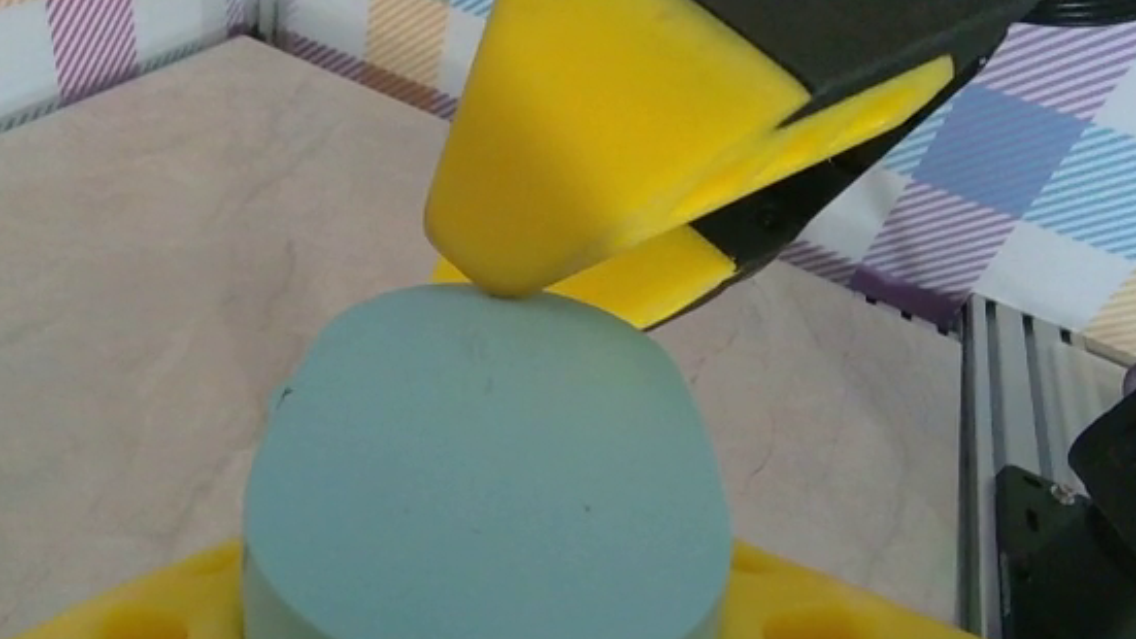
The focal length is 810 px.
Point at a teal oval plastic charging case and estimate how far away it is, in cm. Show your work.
Position in the image: (489, 522)
Edge pixels: (246, 524), (728, 524)
Size in pixels = 728 - 246 = 482 px
True size: about 3.7 cm
Distance from the camera = focal length * true size / size in pixels = 810 * 3.7 / 482 = 6.2 cm
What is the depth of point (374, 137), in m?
0.707
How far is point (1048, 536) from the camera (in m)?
0.471
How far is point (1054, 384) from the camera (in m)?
0.605
